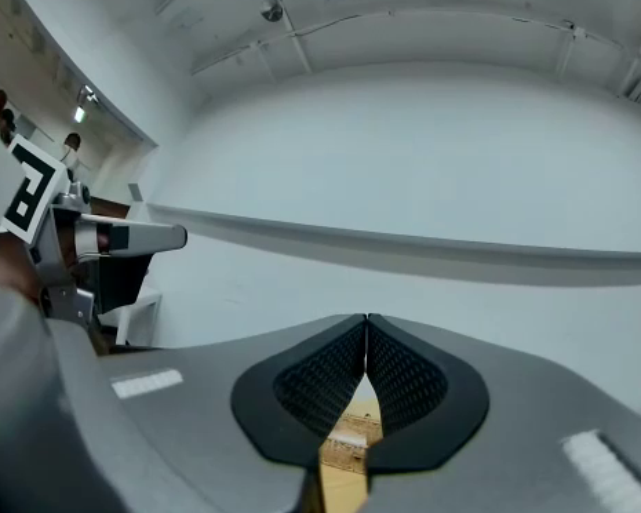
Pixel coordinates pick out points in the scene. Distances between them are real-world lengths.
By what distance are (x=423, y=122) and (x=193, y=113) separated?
2786 mm

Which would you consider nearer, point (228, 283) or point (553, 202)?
point (553, 202)

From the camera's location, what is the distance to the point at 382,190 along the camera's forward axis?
944 millimetres

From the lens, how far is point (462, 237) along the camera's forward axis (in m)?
0.740

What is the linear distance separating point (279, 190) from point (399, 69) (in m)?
1.371

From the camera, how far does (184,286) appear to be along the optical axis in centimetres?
155.5

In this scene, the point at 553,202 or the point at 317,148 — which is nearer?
the point at 553,202

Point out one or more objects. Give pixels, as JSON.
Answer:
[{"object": "box", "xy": [349, 430]}]

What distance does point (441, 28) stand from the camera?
77.0cm

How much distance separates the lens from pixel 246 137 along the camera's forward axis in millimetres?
1548

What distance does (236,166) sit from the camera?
1.458 m

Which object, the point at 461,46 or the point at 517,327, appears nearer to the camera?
the point at 517,327

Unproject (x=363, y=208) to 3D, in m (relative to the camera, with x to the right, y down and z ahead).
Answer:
(0.201, -0.226, 0.961)

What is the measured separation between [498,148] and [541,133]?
36.0 cm

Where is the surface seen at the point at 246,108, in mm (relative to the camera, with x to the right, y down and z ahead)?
(-809, -1404, 1746)

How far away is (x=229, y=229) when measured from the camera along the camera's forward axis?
1.507 metres

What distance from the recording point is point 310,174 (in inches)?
45.22

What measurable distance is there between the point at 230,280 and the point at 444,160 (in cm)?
146.0
